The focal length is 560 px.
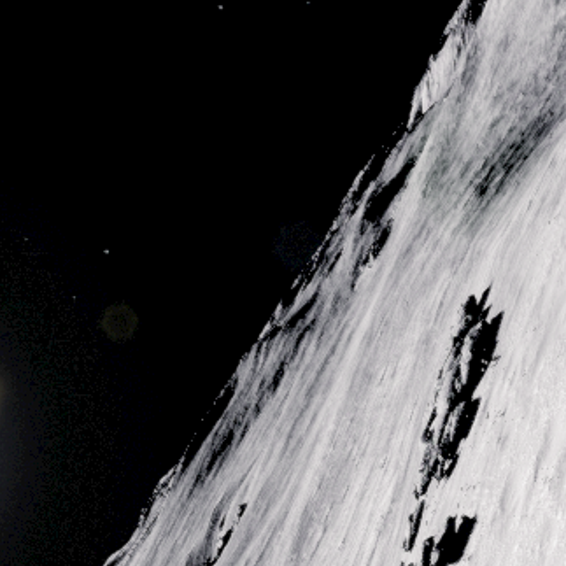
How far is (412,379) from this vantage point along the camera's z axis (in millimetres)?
30056

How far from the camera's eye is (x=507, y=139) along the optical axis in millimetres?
56890

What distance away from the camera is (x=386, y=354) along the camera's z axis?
137ft

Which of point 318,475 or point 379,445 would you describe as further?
point 318,475

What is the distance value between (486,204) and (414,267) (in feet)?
54.0

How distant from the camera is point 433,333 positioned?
96.8 feet

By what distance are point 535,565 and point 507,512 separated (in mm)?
1644

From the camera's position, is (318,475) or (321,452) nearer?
(318,475)

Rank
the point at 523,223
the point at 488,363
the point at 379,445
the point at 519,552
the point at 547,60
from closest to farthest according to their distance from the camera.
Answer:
the point at 519,552 → the point at 488,363 → the point at 523,223 → the point at 379,445 → the point at 547,60

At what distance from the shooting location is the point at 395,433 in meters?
29.1

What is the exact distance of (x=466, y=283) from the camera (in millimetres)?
26700

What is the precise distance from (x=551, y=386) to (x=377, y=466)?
23951 mm

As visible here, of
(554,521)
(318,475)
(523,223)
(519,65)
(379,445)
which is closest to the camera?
(554,521)

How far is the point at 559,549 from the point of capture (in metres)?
4.71

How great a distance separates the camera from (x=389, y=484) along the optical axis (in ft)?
84.3

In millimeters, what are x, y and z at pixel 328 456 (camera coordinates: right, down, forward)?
(3363, 14012, 46045)

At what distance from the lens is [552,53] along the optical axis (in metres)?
65.0

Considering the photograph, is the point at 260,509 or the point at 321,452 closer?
the point at 321,452

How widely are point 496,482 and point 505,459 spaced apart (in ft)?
1.03

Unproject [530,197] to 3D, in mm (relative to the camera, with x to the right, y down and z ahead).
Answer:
(8217, -2900, 20759)

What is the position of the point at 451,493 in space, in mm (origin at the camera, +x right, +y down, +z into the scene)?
(2977, 3857, 10806)

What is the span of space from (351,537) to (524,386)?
22.8 metres

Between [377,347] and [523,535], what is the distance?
41.7 meters
